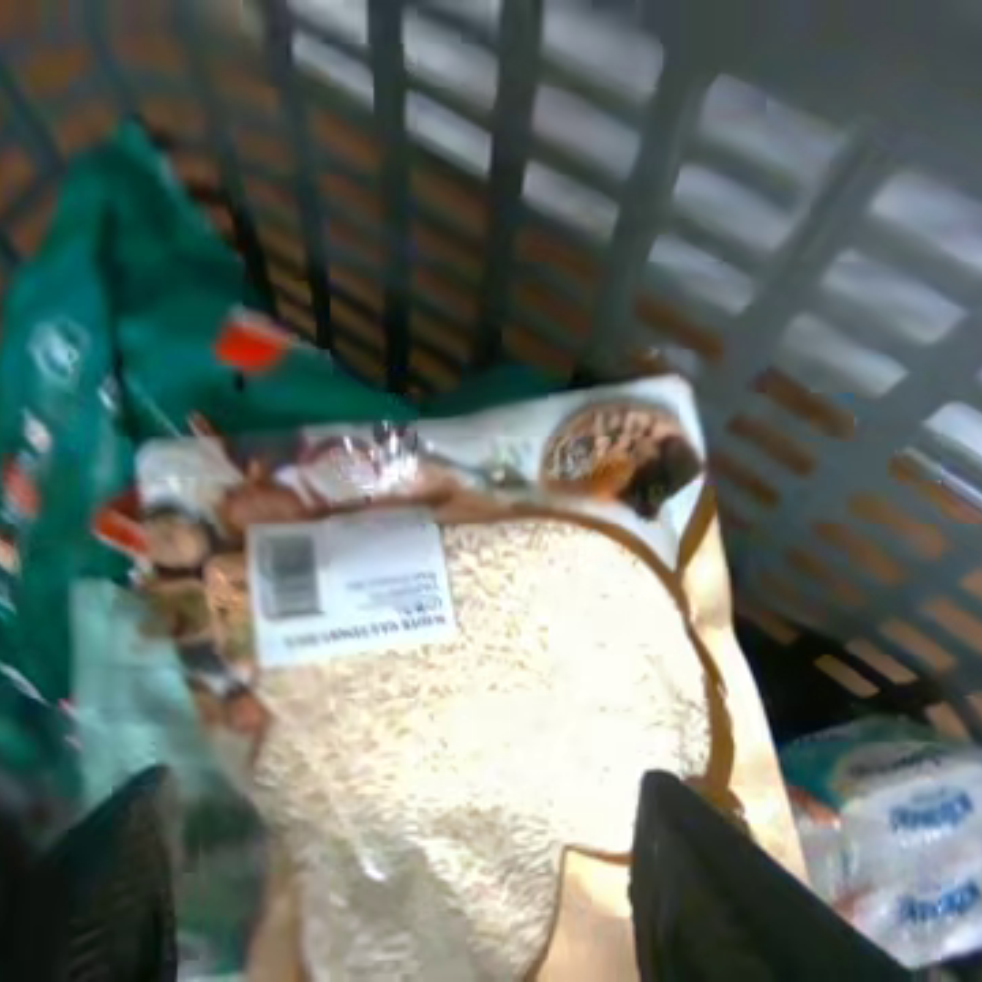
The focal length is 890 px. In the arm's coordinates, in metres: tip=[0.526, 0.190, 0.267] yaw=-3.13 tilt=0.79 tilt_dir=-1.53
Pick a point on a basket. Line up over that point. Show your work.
Basket: at (912, 216)
Going straight down, the gripper lands at: (425, 820)
Offset right in the image ≈ 0.088 m
Offset up in the image ≈ 0.101 m
Image right, in the arm's axes = (cos(yaw), sin(yaw)) = (cos(-3.13), sin(-3.13)) = (-1.000, -0.012)
Image up, in the arm's axes = (-sin(yaw), cos(yaw)) = (0.012, -1.000)
Move = offset right × image right + offset up × image up = 0.088 × (-1.000, -0.012) + 0.101 × (0.012, -1.000) = (-0.087, -0.102) m
Target = tip + move = (0.526, 0.190) + (-0.087, -0.102) = (0.439, 0.088) m
Length of the move = √((-0.087)² + (-0.102)²) = 0.134 m
Lined up before moving (within 0.02 m)? 0.134 ≥ 0.02, so no
